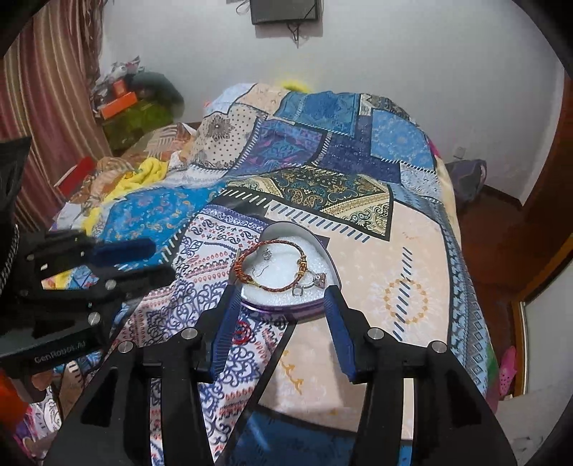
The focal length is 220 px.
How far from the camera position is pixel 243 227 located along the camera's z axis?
26.5 centimetres

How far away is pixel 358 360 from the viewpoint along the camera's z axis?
6.6 cm

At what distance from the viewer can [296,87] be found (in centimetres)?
118.0

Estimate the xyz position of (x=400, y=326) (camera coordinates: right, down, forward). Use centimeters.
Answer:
(12.2, 8.9, 18.5)

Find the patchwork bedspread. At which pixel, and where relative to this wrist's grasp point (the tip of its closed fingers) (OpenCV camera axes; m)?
(358,193), offset (0.111, -0.098, 0.166)

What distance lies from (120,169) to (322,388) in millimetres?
1087

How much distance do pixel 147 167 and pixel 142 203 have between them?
375mm

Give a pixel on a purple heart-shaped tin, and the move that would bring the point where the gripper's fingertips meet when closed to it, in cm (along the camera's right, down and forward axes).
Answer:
[286,312], offset (0.5, 2.6, 4.9)

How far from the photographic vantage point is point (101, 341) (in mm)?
70

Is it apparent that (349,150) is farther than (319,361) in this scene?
Yes

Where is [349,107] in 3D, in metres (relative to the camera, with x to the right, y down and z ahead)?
(0.225, -0.413, 0.593)

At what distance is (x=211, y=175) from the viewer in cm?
50.7

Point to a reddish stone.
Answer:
(318, 280)

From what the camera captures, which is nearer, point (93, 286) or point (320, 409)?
point (93, 286)

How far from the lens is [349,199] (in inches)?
11.24

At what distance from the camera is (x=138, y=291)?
0.108 metres

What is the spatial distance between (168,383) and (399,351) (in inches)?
3.16

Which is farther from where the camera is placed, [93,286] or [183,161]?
[183,161]

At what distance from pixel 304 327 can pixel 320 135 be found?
51.5cm

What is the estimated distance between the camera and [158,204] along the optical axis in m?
0.316
